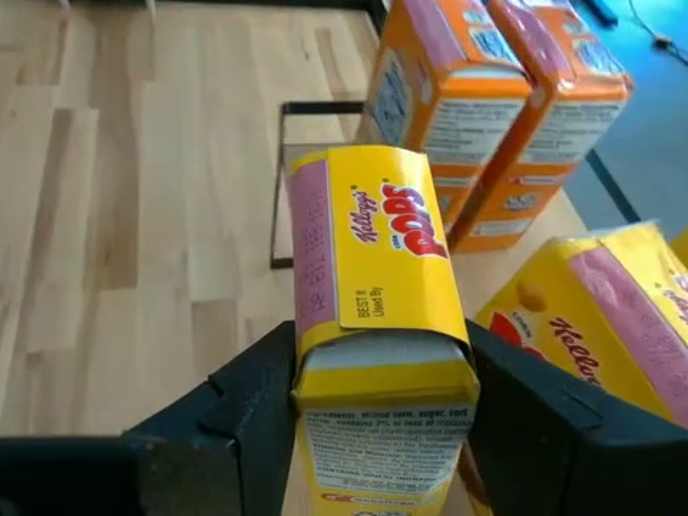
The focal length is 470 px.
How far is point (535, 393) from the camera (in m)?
0.068
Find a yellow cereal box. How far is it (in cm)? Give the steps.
Location: (387, 381)
Opposite edges: (297, 332), (465, 329)
Size in pixels = √((465 − 297)² + (332 − 329)²) = 168 px
Actual size ≈ 3.2 cm
Depth = focal length × actual size ÷ size in pixels = 470 × 3.2 ÷ 168 = 9.0 cm
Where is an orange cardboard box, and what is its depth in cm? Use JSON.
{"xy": [450, 88], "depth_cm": 17.5}
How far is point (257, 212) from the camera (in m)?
0.462
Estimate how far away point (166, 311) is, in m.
0.389
